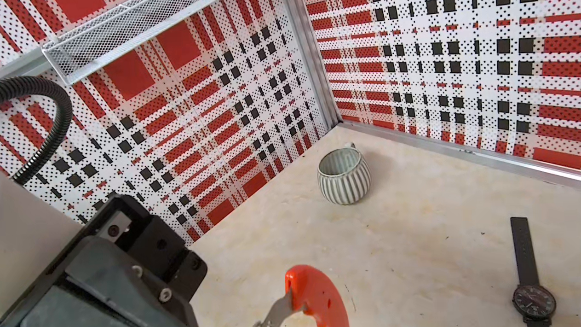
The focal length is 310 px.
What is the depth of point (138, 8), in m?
0.549
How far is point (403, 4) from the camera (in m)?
0.555
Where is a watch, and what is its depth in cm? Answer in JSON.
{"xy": [532, 298], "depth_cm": 36.7}
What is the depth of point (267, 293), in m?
0.535
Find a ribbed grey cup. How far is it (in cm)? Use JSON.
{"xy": [345, 177], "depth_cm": 56.1}
